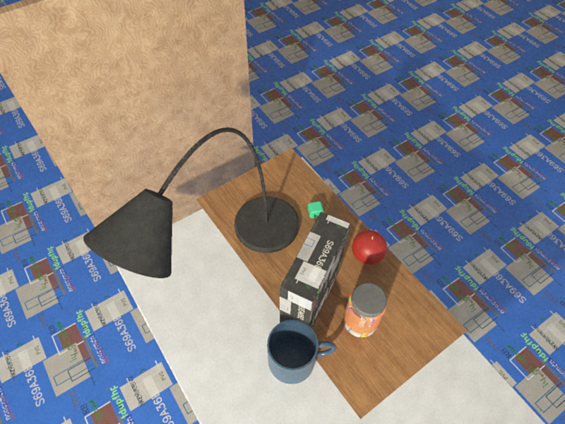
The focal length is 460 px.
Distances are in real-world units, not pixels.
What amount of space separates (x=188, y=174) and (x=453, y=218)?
3.601 ft

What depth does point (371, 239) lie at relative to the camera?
95.4 cm

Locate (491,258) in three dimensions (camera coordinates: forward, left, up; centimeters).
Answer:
(177.0, -80.1, -17.7)

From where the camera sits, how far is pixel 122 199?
1299mm

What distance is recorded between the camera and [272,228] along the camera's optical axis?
1.025 metres

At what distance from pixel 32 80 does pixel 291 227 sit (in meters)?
0.602

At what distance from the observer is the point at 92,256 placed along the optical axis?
69.32 inches

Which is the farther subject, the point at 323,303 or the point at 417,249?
the point at 417,249

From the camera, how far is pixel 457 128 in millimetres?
2150

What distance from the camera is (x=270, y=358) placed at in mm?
795

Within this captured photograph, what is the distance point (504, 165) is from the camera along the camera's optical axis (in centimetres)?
203.0

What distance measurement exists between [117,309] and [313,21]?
6.165 ft

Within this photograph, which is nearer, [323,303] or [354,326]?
[354,326]

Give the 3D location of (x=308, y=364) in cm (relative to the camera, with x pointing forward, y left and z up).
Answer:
(78.5, -4.5, -25.8)

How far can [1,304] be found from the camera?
1650 millimetres

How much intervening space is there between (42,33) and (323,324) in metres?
0.768

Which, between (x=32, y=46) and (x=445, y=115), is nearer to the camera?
(x=32, y=46)
